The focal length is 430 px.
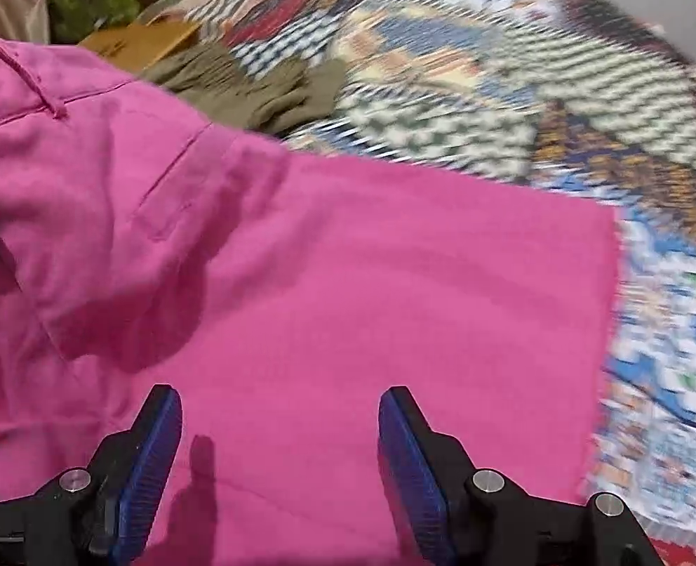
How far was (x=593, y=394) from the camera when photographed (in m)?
0.161

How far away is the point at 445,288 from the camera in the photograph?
0.187m

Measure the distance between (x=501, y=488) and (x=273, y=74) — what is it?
398 millimetres

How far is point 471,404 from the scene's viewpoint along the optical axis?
0.153 meters

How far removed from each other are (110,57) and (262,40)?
14.98 inches

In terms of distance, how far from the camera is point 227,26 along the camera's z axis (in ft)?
2.459

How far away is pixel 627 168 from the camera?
12.16 inches

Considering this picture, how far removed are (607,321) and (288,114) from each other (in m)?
0.255

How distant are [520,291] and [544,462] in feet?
0.259

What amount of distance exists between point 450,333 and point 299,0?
0.545 meters

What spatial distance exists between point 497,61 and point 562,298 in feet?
0.874

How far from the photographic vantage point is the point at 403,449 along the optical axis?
94mm

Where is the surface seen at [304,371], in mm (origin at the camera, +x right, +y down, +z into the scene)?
(-16, 33, 160)

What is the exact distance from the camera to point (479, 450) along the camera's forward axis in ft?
0.465

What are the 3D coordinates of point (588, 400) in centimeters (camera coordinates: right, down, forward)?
(10.4, 4.8, 15.9)

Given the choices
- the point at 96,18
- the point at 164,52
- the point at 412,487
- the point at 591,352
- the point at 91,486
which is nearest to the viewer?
the point at 91,486

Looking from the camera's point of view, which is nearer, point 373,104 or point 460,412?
point 460,412

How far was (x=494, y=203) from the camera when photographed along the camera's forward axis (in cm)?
22.9

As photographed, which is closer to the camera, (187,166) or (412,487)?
(412,487)

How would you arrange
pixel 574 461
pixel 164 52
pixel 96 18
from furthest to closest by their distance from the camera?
1. pixel 96 18
2. pixel 164 52
3. pixel 574 461

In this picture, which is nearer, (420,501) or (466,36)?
(420,501)

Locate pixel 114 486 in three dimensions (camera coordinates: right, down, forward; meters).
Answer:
(-0.042, 0.038, 0.066)

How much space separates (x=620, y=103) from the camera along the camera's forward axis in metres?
0.358
